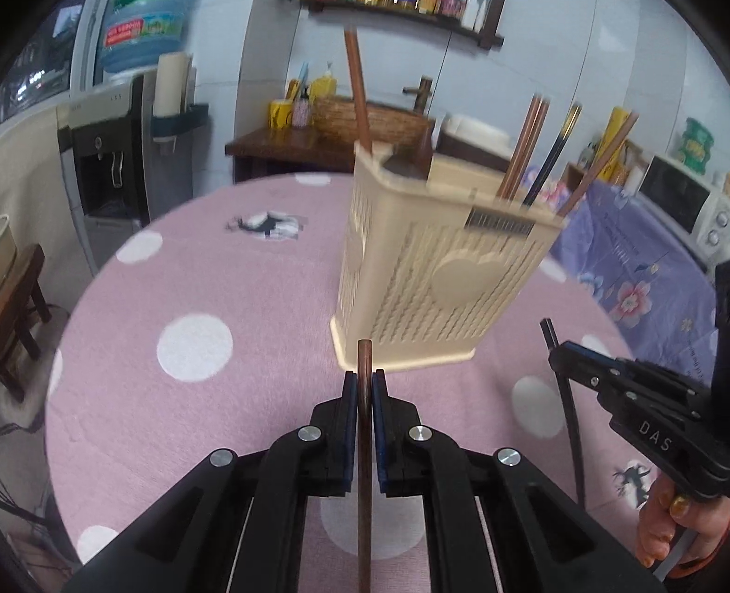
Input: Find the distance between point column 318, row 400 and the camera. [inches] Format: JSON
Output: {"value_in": 7.7}
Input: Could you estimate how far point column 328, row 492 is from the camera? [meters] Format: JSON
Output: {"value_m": 0.061}
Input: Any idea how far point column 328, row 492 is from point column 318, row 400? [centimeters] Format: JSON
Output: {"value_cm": 14.0}
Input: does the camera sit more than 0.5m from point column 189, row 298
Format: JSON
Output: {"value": false}
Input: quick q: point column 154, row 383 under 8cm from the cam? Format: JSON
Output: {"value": false}
